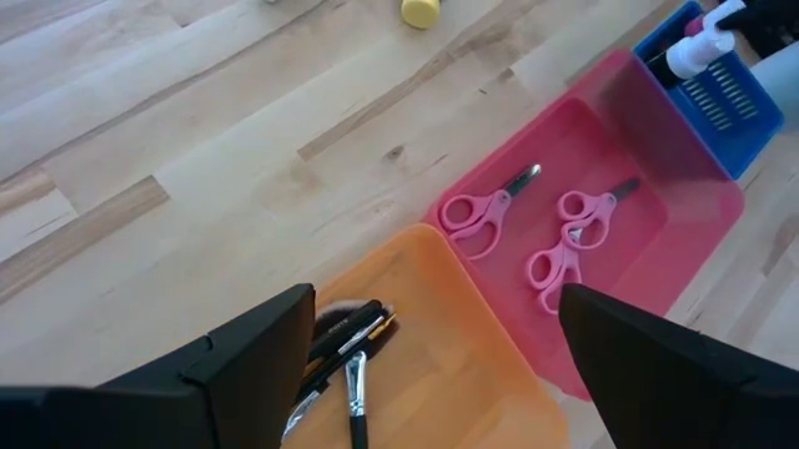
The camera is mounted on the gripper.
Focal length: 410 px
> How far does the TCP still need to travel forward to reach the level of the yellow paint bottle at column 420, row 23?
315 millimeters
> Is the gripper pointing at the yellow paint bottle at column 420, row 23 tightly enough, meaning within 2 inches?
Nope
